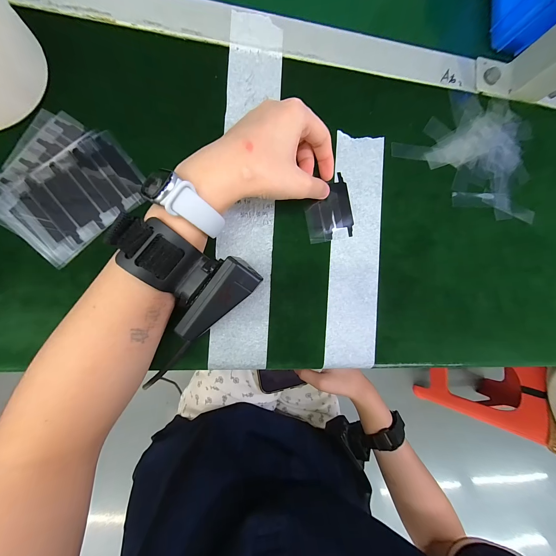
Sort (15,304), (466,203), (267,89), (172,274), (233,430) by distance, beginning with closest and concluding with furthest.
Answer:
(172,274) → (15,304) → (267,89) → (466,203) → (233,430)

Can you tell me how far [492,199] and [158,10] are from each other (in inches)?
15.22

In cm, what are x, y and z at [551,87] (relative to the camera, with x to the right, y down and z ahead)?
(29.9, -20.8, 25.7)

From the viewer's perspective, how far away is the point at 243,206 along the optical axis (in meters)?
0.221

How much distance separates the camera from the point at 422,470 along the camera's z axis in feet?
1.050

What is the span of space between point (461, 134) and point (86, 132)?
1.228 feet

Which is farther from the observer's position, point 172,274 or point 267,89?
point 267,89

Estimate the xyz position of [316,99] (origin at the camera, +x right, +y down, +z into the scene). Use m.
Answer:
(0.038, -0.178, 0.234)

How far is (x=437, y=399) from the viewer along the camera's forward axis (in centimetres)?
104.7

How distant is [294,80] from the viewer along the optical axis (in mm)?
235

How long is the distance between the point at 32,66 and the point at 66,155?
0.290 feet

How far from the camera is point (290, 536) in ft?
0.723

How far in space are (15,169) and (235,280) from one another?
0.685ft

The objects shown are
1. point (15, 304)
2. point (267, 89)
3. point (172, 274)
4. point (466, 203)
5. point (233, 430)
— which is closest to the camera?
point (172, 274)

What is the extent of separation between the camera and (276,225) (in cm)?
22.3

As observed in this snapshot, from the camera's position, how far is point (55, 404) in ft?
0.462

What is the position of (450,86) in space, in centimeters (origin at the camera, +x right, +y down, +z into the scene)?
(19.2, -21.3, 26.2)

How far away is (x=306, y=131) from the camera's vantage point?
0.189 metres

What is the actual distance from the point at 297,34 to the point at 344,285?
10.05 inches

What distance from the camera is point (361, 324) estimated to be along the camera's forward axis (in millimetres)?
230

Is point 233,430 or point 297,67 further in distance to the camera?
point 233,430

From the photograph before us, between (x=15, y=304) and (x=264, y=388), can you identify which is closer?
(x=15, y=304)

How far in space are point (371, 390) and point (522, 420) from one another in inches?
34.03
